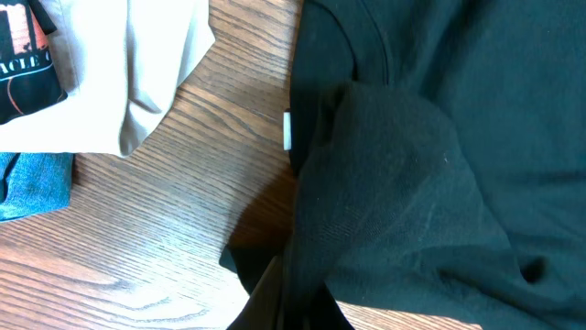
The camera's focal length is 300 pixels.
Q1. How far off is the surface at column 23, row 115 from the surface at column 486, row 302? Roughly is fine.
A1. 34 cm

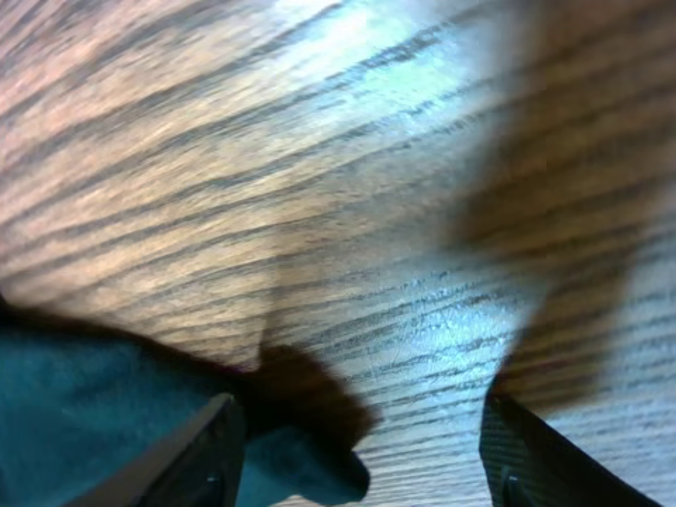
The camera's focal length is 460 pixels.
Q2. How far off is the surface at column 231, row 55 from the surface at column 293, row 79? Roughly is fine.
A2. 1 cm

